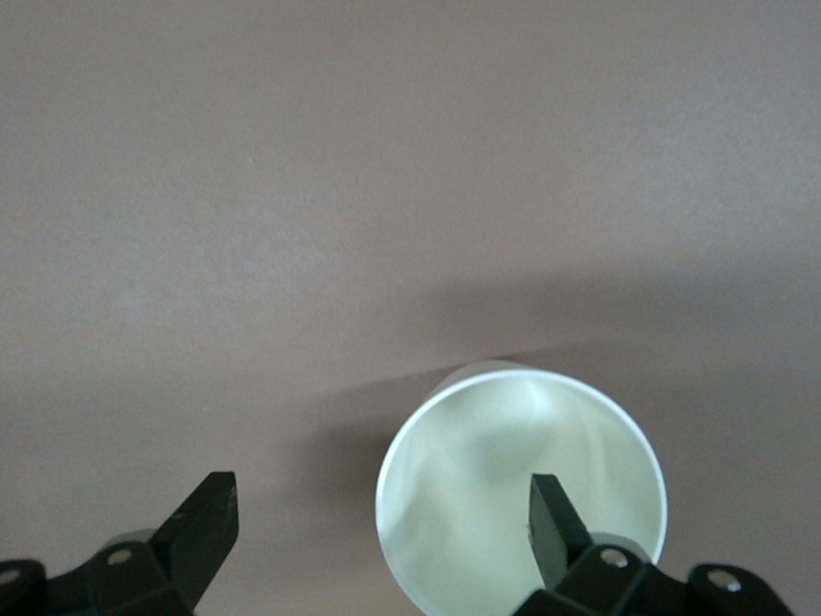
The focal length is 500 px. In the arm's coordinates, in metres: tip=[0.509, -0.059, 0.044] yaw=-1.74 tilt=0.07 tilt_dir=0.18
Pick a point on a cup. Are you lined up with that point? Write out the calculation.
Cup: at (503, 422)
Where the gripper would land: (383, 501)
Gap right in the image ≈ 0.046 m
Gap up in the image ≈ 0.014 m
Image right, in the arm's axes = (cos(yaw), sin(yaw)) = (cos(-1.74), sin(-1.74)) = (-0.168, -0.986)
Image up, in the arm's axes = (-sin(yaw), cos(yaw)) = (0.986, -0.168)
Move = gap right · image right + gap up · image up = 0.046 · (-0.168, -0.986) + 0.014 · (0.986, -0.168) = (0.006, -0.048) m
Target = tip + move = (0.509, -0.059) + (0.006, -0.048) = (0.515, -0.107) m
Length of the move = √(0.006² + (-0.048)²) = 0.048 m
Lined up (within 0.02 m)? 0.048 ≥ 0.02, so no
